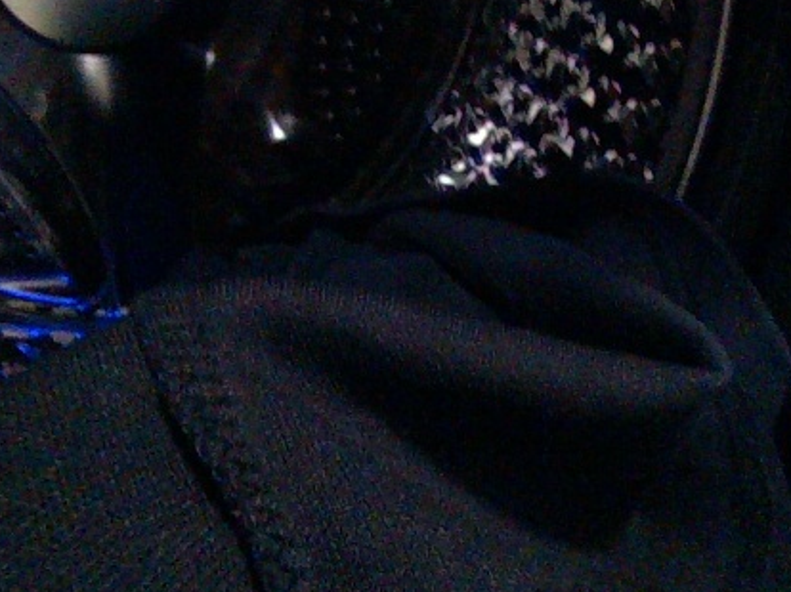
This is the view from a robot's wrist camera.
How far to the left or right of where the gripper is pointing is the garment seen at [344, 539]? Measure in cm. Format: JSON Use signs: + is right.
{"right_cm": -1.4}
